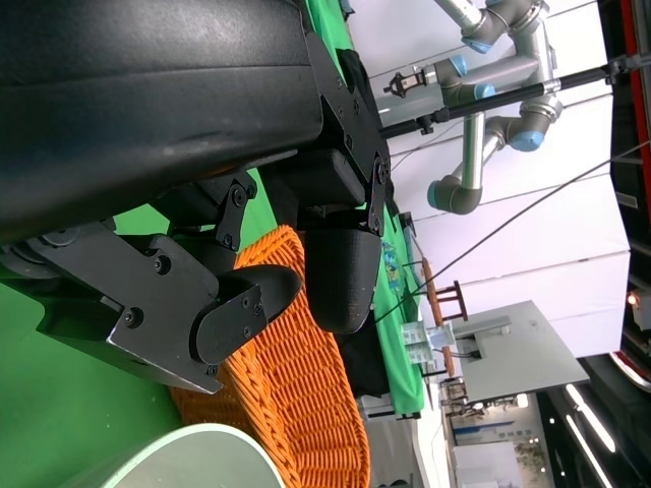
How far away does the point at 312,341 sit from the point where this was shot?
I'd estimate 433 millimeters.

Who's closer to the camera, the point at 448,357 or the point at 442,48?
Going with the point at 448,357.

Which is the closer of the two, the point at 589,301 or the point at 376,399?
It looks like the point at 376,399 is nearer.

What's the z-distance of the point at 358,343 from the camera?
948 millimeters from the camera.

the depth at the point at 584,59?
The point at 584,59 sits about 1617 millimeters away.

